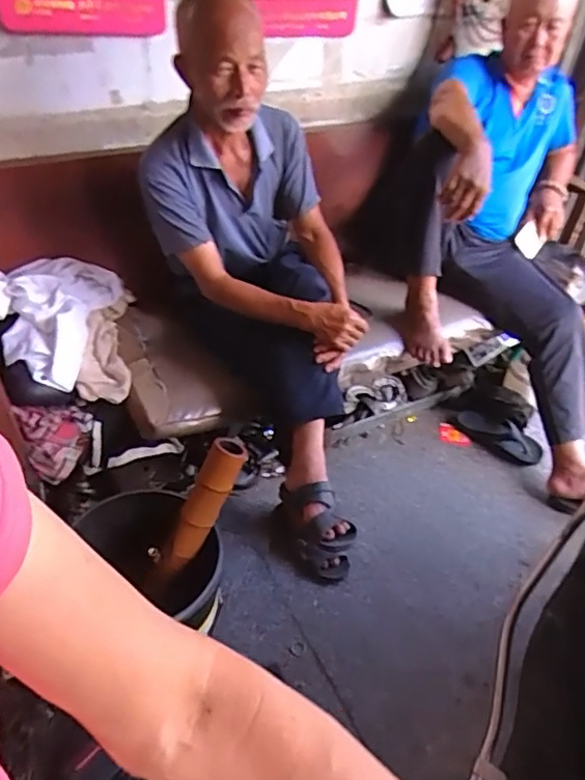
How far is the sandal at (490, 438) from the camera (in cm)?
186.0
